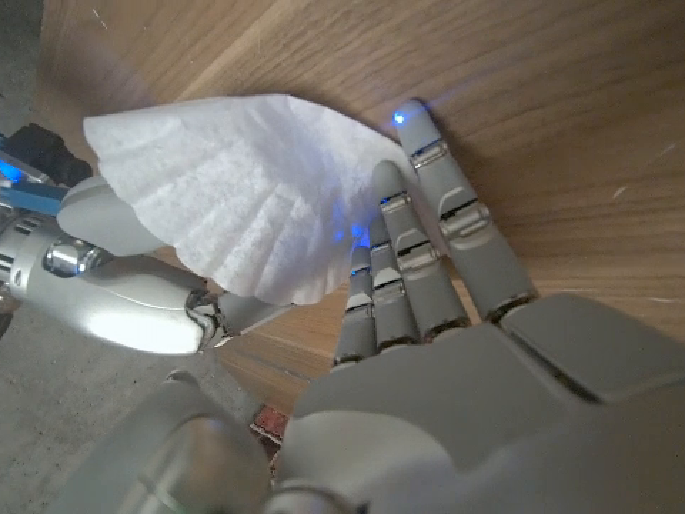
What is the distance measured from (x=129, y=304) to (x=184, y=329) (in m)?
0.032

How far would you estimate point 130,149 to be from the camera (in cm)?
12.7

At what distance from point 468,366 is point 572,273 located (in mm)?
126

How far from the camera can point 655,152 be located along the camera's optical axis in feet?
0.373

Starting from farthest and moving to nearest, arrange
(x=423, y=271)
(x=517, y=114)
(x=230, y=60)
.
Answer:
(x=230, y=60), (x=517, y=114), (x=423, y=271)

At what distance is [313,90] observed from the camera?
17.2 cm

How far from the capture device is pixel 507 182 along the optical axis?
0.146 meters

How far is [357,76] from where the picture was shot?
6.07 inches

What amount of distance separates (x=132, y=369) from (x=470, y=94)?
0.829m

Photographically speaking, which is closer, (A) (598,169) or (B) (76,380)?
(A) (598,169)

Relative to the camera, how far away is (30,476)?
0.573 m

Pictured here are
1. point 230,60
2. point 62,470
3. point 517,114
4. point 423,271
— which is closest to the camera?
point 423,271

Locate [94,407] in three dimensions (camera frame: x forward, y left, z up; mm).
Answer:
(649, 523, -292)

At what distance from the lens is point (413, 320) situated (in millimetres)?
102

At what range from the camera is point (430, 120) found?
0.457ft

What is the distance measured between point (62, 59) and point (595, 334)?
440 mm

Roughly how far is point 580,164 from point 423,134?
6.1 centimetres

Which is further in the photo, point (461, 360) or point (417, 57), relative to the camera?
point (417, 57)

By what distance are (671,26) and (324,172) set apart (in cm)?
11.6

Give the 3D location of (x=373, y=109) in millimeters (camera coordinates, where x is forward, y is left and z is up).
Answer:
(160, -15, 67)

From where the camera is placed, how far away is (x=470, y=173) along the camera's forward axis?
0.503 ft

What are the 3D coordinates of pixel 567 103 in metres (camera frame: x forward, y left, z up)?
(0.118, -0.081, 0.051)

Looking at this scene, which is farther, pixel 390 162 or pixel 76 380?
pixel 76 380
